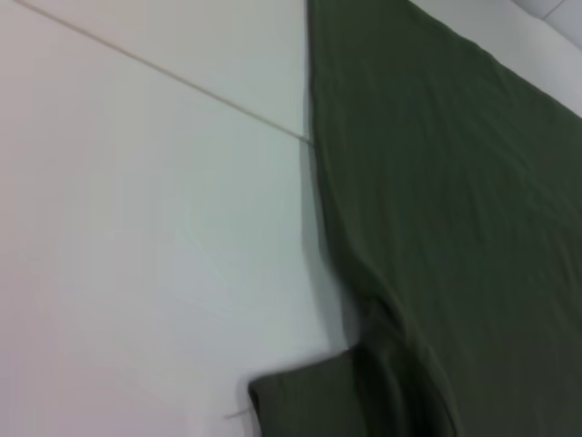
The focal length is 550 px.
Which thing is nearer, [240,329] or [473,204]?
[240,329]

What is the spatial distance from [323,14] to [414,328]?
0.932 feet

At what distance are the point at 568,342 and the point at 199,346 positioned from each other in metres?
0.284

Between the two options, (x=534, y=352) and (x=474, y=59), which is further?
(x=474, y=59)

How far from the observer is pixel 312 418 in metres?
0.237

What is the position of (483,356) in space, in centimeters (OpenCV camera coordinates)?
(11.5, 7.8, 32.4)

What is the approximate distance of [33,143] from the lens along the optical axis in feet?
0.773

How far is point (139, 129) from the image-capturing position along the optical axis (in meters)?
0.275

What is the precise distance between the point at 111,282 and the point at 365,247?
0.154 m

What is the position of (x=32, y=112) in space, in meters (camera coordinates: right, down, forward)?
(-0.110, -0.048, 0.244)

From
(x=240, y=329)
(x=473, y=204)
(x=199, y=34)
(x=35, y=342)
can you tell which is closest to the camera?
(x=35, y=342)

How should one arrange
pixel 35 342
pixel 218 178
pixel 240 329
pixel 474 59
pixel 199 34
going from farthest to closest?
1. pixel 474 59
2. pixel 199 34
3. pixel 218 178
4. pixel 240 329
5. pixel 35 342

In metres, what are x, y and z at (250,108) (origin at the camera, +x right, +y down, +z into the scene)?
(-0.021, -0.068, 0.336)

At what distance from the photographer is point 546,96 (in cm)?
67.4

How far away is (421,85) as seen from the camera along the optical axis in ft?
1.608

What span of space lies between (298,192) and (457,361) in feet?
0.423

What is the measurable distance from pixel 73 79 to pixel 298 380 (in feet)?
0.580

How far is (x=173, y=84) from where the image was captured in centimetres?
30.9

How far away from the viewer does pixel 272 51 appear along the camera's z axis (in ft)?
1.273

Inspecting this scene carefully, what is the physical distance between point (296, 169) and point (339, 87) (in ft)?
0.366

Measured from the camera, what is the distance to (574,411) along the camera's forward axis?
34.4 centimetres

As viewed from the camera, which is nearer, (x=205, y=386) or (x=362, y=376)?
(x=205, y=386)

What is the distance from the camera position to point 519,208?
1.522 ft
